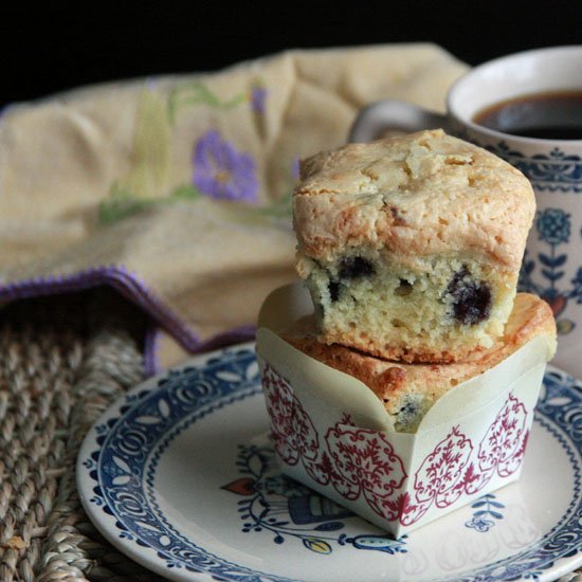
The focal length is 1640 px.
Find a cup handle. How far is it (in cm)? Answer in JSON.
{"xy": [393, 120], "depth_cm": 57.5}
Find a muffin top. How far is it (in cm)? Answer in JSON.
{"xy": [414, 199], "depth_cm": 44.3}
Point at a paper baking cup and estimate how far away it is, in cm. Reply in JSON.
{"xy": [368, 439], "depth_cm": 45.1}
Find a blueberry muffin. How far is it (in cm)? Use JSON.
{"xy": [430, 378], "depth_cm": 44.5}
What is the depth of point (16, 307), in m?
0.62
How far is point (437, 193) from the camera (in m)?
0.45
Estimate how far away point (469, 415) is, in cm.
45.3
